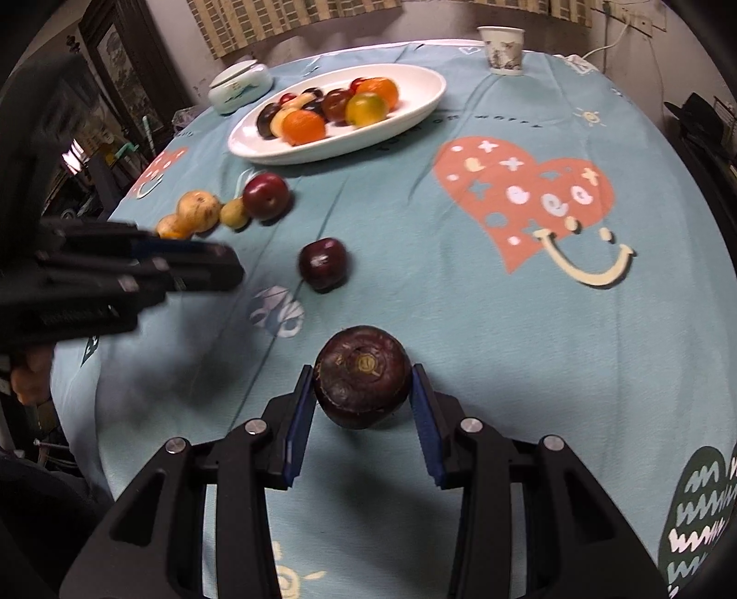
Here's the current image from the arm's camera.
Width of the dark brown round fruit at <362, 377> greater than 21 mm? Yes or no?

yes

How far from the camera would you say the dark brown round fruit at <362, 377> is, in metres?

0.105 m

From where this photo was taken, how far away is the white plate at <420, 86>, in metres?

0.261 m

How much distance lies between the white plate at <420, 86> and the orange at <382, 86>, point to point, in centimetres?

6.5 cm

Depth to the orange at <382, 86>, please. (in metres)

0.232 m

